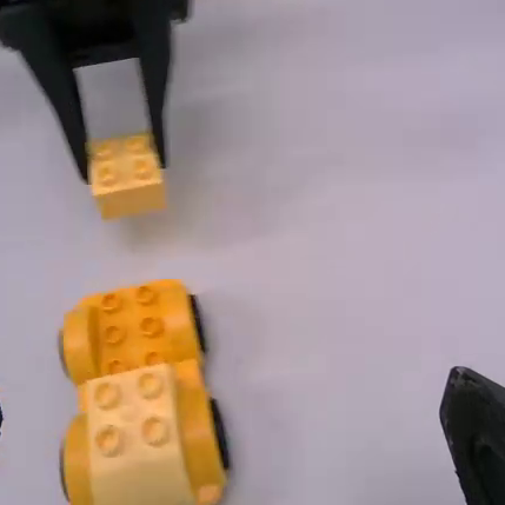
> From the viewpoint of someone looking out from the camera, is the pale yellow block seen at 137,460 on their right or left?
left
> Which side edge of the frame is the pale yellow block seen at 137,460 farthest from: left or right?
right
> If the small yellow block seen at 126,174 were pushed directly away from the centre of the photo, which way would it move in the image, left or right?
left
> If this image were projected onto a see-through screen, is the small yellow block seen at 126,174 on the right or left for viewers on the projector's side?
left
